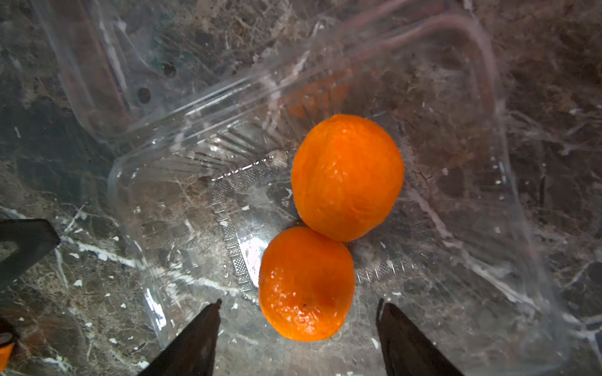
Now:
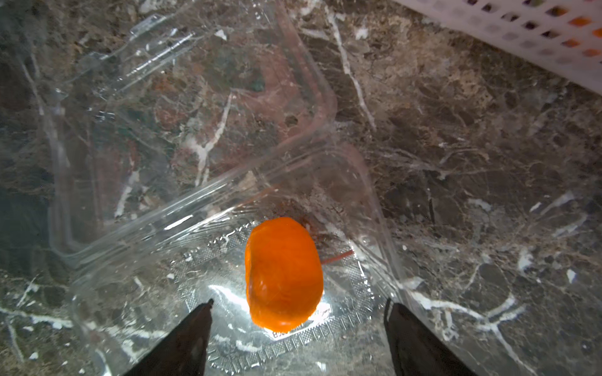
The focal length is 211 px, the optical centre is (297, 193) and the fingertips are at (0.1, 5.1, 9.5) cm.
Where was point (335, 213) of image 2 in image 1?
[421, 179]
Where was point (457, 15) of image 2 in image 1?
out of view
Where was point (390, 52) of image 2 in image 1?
out of view
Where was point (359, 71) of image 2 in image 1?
[483, 7]
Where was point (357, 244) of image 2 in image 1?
[441, 218]
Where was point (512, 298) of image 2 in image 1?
out of view
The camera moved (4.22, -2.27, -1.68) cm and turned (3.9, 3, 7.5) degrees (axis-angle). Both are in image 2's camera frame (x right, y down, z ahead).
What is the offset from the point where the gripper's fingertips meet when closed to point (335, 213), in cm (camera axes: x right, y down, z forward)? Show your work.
Match in image 1: (421, 179)
Lens distortion: small
Without the rotation = (421, 179) rotated by (-3.9, -3, -7.5) degrees = (404, 179)
Parallax in x = 404 - 335 = 69 px
Pixels from centre = 404 - 297 = 107 px
Depth = (focal length · move right - pixels from centre · move ahead) / parallax = (211 · 4.22 - 107 · (-1.68)) / 69 = (890.42 - (-179.76)) / 69 = 1070.18 / 69 = 15.5 cm
Right of the camera = (x - centre x) · depth / focal length = (335 - 297) · 15.5 / 211 = 2.8 cm
Down from the camera = (y - centre y) · depth / focal length = (213 - 193) · 15.5 / 211 = 1.5 cm
Offset = (right, down, depth) - fingertips = (2.8, 1.5, 15.5) - (0.1, 5.1, 9.5) = (2.7, -3.6, 6.0) cm
Between the fingers? no
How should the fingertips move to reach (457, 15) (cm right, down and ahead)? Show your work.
Match in image 1: out of view, so can't triangulate
Estimated depth ≈ 12.3 cm
Right of the camera ≈ 9.3 cm
Down from the camera ≈ -9.7 cm
Offset = (right, down, depth) - fingertips = (9.3, -9.7, 12.3) - (0.1, 5.1, 9.5) = (9.2, -14.8, 2.8) cm
Between the fingers? no
